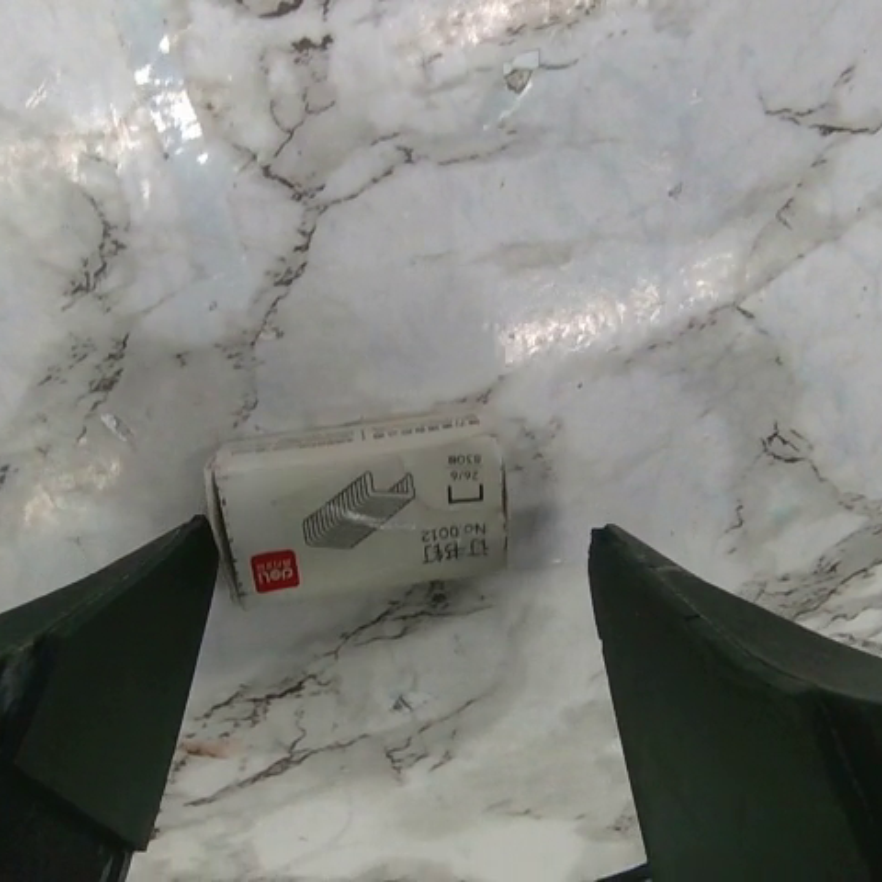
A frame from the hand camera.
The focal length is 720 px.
the small white staple box @ [361, 524], width
Measure in inches. Format: JSON

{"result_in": 1.3}

Roughly how long would you say the small white staple box @ [361, 524] is in inches? Format: JSON

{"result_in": 2.2}

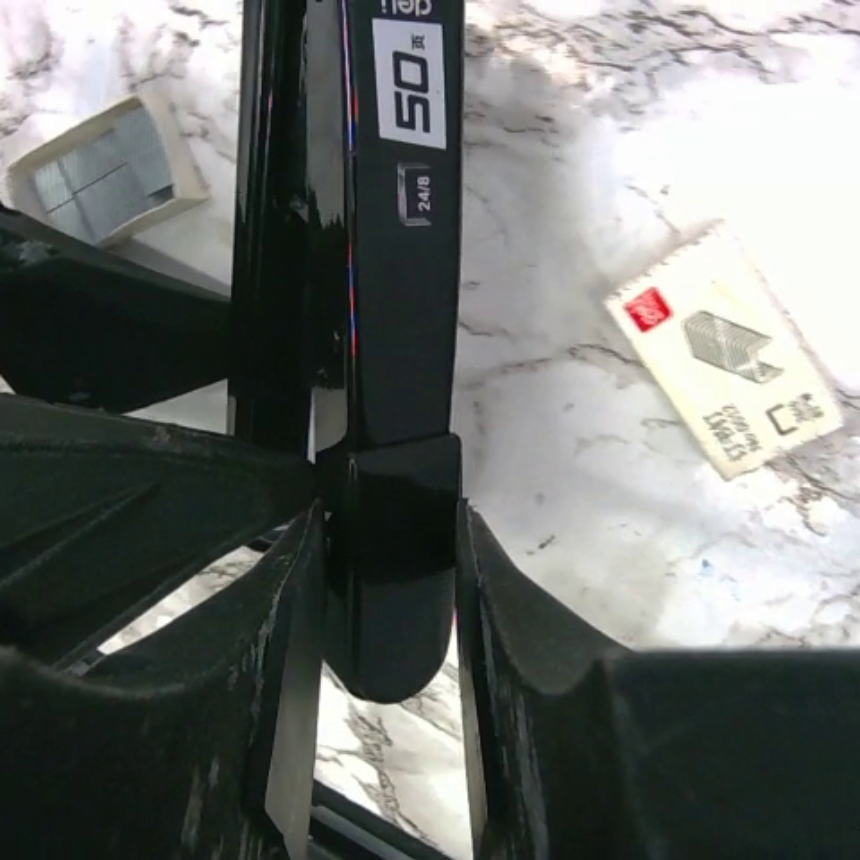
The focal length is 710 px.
Roughly how long would you say the small white printed cardboard sleeve @ [722, 350] is in inches? Format: JSON

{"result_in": 2.1}

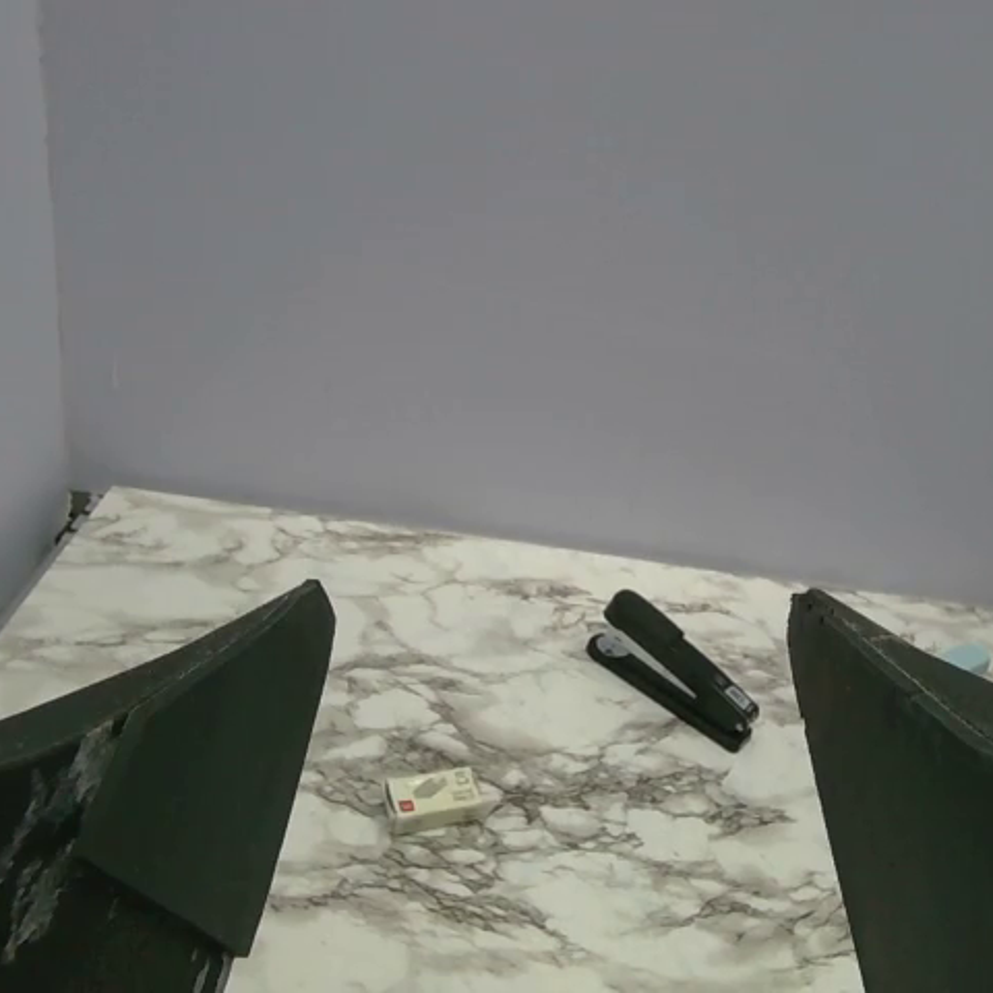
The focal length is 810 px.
Roughly how long would you say the stapler @ [679, 669] is in inches? Format: JSON

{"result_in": 5.5}

